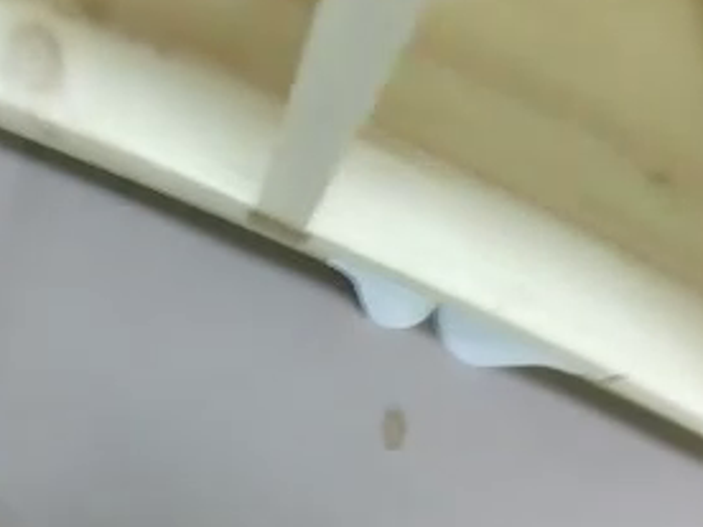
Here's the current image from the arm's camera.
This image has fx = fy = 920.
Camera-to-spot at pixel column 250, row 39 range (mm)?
307 millimeters
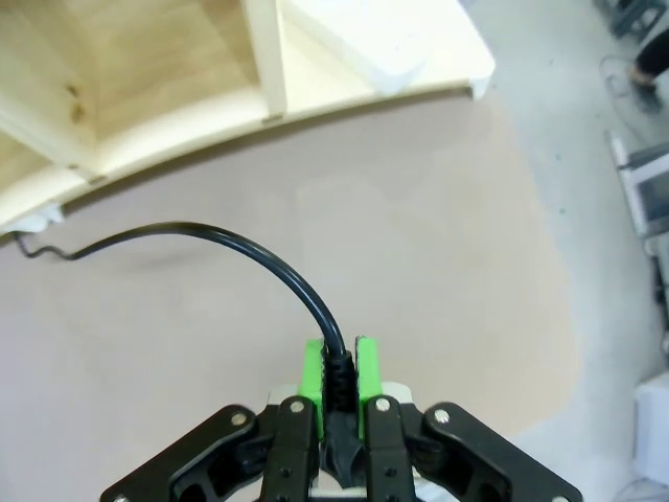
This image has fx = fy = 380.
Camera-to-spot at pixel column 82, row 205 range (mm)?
383 millimeters
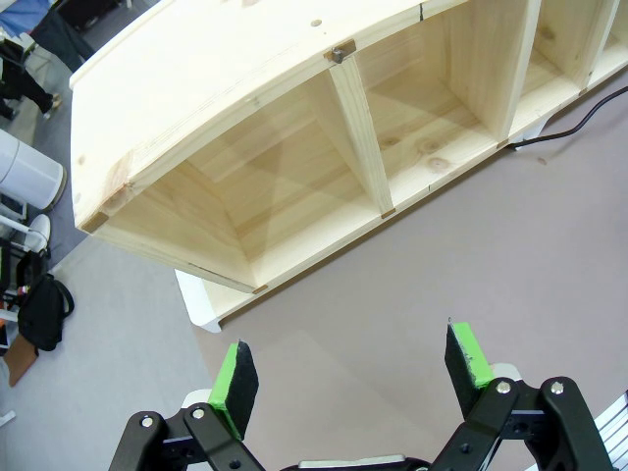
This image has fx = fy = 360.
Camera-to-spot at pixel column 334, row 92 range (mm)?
228 millimeters
